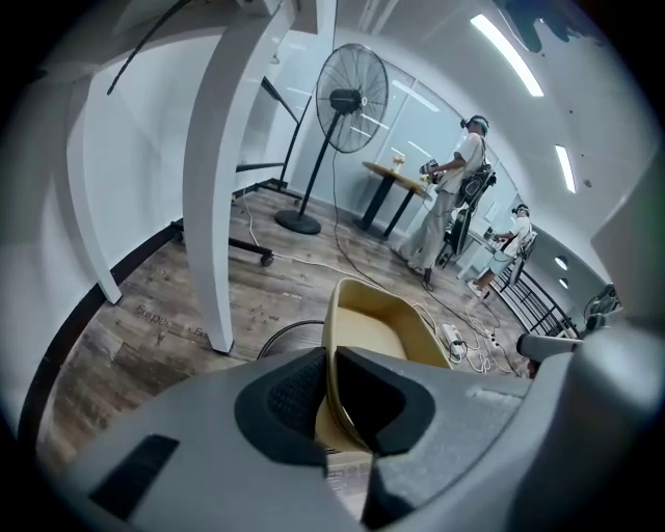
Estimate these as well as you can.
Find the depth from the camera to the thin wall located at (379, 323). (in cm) Maybe 18.3 centimeters.
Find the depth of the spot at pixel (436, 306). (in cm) Maybe 116.6 centimeters.
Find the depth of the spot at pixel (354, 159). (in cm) Maybe 210.2 centimeters.
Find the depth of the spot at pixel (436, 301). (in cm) Maybe 122.2 centimeters.
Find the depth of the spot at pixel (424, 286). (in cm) Maybe 137.4 centimeters.
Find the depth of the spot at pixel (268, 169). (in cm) Maybe 180.4 centimeters.
